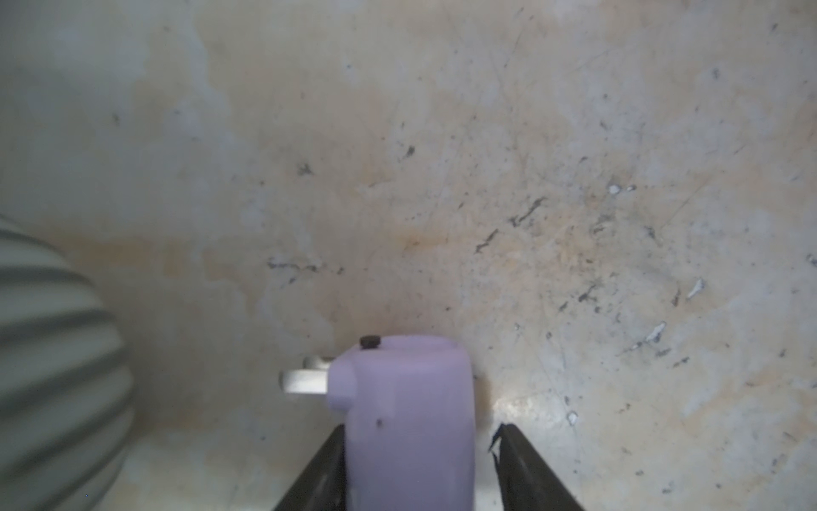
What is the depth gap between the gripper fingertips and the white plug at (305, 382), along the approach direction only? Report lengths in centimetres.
0.6 cm in the pointing direction.
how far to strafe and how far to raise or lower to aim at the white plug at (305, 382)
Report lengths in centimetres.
The offset is 3.7 cm to the left and 1.5 cm up.
